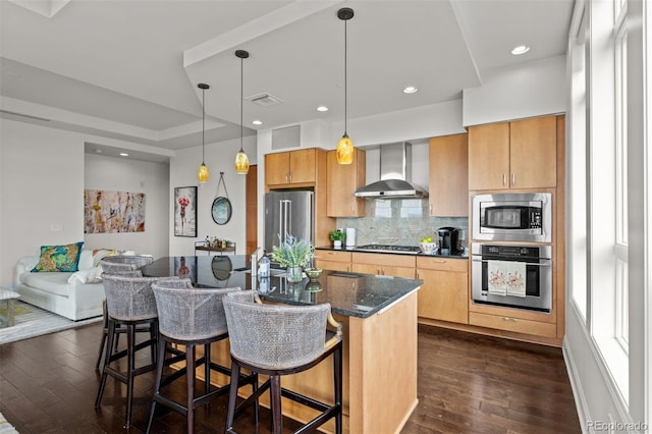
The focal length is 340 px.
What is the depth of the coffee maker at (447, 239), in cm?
418.0
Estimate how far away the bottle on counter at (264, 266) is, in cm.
247.3
